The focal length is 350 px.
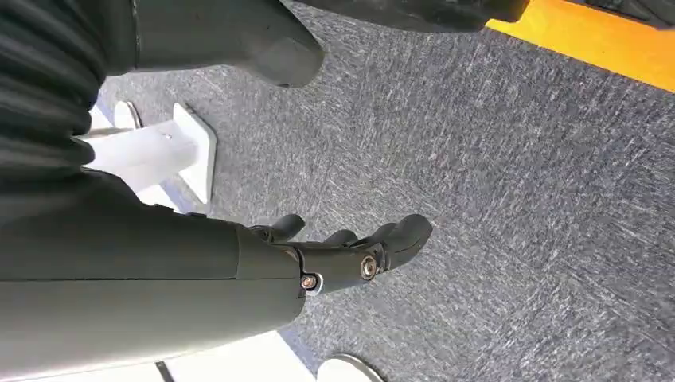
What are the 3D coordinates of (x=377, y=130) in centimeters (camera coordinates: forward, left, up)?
(83.2, -9.6, 15.1)

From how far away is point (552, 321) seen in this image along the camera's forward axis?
64.9 centimetres

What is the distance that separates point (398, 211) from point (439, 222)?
113 mm

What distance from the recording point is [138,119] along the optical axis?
2.035 metres

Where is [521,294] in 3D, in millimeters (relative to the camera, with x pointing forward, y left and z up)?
(679, -365, -202)

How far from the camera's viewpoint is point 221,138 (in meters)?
1.404

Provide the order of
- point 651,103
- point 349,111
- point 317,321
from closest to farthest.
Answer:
point 651,103 < point 349,111 < point 317,321

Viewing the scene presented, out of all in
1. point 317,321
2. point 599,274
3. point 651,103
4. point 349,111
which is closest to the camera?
point 651,103

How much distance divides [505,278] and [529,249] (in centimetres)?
8.7

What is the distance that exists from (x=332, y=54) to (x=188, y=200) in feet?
4.361

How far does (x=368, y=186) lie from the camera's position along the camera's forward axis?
0.902 meters

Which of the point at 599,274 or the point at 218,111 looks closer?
the point at 599,274

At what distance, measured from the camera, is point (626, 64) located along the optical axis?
0.484 meters

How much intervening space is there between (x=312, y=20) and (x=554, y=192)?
0.694 metres

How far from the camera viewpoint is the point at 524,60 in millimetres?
574

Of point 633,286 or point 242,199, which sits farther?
point 242,199

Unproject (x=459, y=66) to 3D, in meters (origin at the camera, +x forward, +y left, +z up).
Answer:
(0.654, -0.232, 0.242)

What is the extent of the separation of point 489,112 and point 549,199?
18.7 centimetres

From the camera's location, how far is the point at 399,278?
35.64 inches

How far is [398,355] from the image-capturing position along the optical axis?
99.2cm

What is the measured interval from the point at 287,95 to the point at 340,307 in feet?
2.278

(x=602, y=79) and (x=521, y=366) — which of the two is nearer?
(x=602, y=79)

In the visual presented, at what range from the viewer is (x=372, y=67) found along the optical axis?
79.3 centimetres
